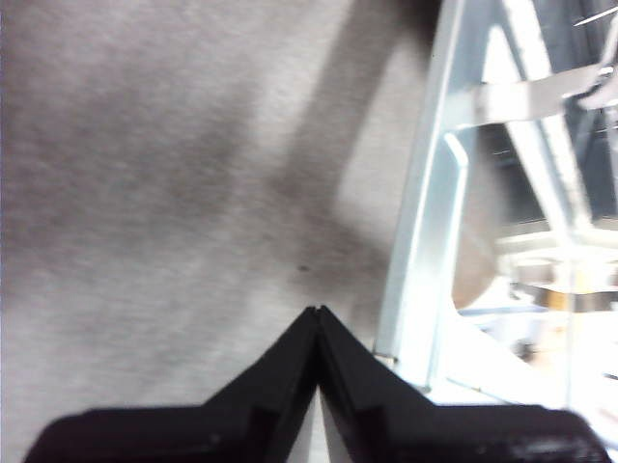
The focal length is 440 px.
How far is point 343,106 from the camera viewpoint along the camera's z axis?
0.607 ft

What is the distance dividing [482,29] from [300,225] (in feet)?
0.396

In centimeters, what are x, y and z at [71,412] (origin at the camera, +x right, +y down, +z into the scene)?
(-6.7, 5.0, 12.1)

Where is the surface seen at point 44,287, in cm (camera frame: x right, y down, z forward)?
(-6.9, 1.4, 11.1)

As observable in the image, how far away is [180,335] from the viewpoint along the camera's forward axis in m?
0.143

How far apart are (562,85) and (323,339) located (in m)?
0.190

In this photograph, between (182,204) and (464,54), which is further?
(464,54)

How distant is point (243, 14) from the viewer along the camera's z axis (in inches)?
5.56

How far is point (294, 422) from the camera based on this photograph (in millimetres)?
88

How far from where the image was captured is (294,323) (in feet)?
0.381

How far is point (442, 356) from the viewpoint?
175mm

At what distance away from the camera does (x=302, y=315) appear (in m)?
0.120

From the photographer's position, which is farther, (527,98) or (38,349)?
(527,98)

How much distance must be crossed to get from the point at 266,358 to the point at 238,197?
0.227 ft

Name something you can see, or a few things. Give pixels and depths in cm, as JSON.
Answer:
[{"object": "grey table", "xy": [145, 192], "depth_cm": 12.7}]

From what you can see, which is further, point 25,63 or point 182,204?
point 182,204

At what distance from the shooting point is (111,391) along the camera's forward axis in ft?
0.424

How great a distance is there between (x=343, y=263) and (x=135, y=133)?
0.109m
